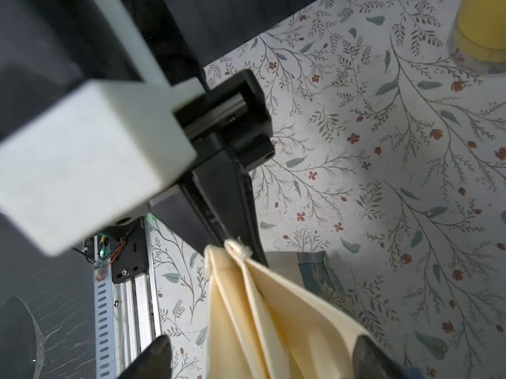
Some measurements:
Along where the gripper points, the separation between its tips and the yellow pencil cup @ <504, 31> is 10.5 inches.
To point right at the yellow pencil cup @ <504, 31>, the image-frame shift for the gripper is up.
